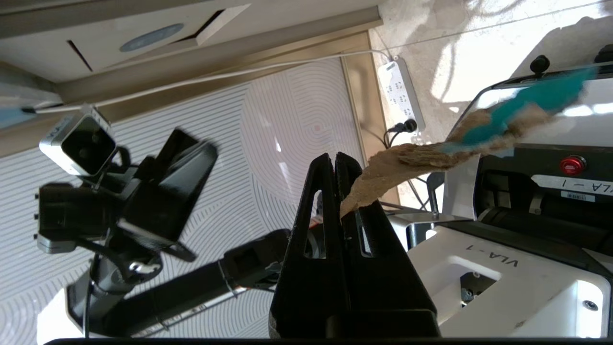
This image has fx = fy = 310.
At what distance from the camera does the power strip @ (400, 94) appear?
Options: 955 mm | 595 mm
955 mm
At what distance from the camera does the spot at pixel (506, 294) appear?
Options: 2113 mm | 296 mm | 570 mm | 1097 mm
296 mm
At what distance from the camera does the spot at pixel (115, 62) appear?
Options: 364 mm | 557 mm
557 mm
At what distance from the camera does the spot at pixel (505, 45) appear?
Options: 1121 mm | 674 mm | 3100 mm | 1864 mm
674 mm
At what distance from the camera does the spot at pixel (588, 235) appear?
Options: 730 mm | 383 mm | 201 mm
383 mm
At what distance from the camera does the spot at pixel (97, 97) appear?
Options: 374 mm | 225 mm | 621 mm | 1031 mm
621 mm
